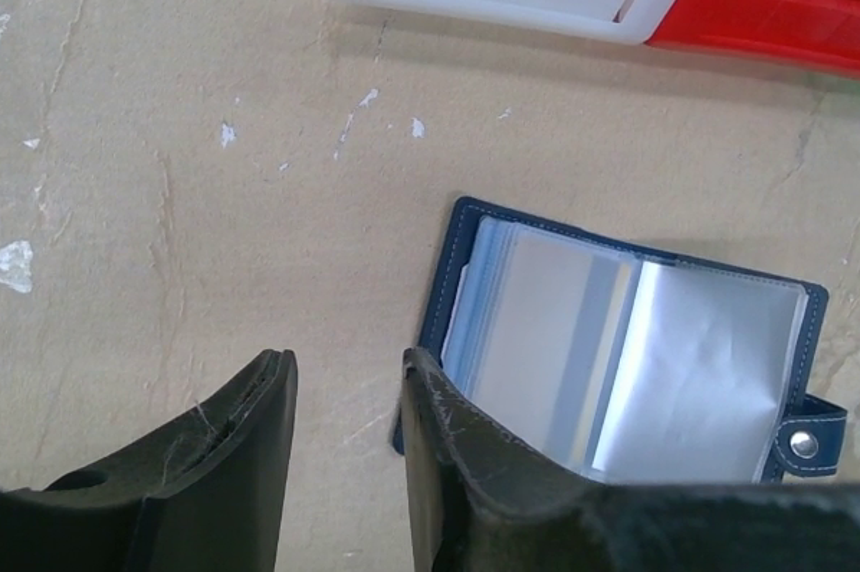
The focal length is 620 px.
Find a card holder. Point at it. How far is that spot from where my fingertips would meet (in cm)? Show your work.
Where the fingertips would meet: at (346, 363), depth: about 14.8 cm
Card holder: at (630, 349), depth: about 25.5 cm
Forward = object depth - fingertip depth = 25.5 - 14.8 = 10.7 cm
Right of the fingertips: about 11.2 cm
Down from the fingertips: about 1.3 cm
Straight-line distance = sqrt(forward^2 + right^2 + down^2) = sqrt(10.7^2 + 11.2^2 + 1.3^2) = 15.5 cm
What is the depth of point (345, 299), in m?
0.236
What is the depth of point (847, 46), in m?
0.239
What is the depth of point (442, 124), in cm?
24.0
